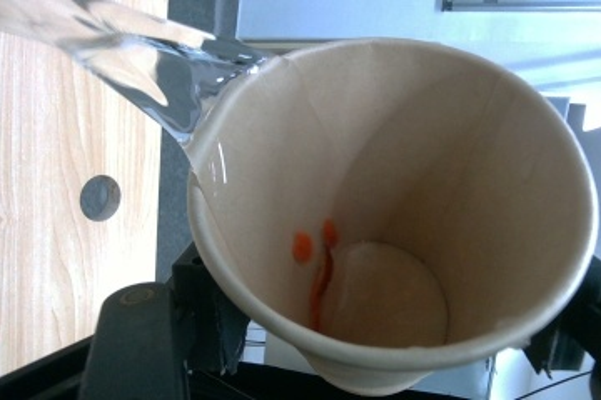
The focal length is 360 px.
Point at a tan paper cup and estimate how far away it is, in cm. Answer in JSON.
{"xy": [381, 137], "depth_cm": 12.1}
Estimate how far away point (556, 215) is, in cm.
7.3
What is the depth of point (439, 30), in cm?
136.6
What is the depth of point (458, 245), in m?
0.130
